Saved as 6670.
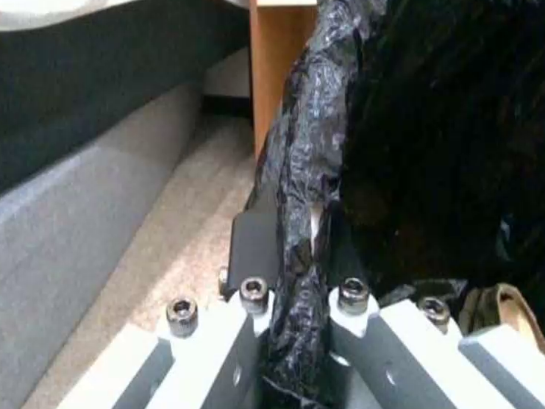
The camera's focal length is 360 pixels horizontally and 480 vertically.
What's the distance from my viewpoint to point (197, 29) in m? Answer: 0.637 m.
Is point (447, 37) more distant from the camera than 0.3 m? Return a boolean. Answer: False
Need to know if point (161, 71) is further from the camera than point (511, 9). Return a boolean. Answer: True
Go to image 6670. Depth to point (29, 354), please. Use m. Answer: 0.396 m.
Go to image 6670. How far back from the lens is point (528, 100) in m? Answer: 0.185 m.
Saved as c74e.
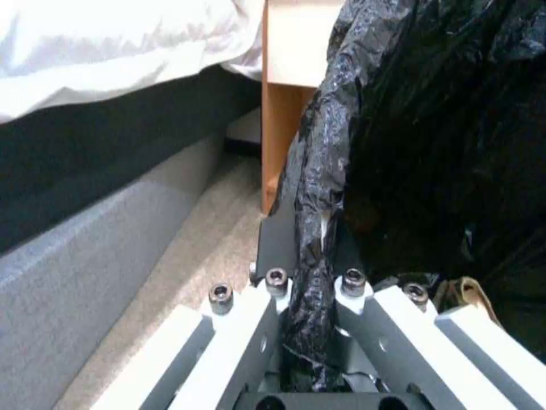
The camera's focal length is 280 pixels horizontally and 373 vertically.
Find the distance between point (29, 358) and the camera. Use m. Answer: 0.342 m.
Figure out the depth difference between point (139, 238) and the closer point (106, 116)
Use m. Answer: 0.147 m.
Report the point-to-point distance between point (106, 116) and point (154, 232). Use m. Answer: 0.242 m.
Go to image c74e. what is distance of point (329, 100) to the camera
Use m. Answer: 0.113 m.
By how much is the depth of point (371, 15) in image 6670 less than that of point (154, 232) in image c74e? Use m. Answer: 0.472 m.
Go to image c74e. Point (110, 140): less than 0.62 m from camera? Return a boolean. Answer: True
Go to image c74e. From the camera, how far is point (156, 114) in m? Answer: 0.481 m.
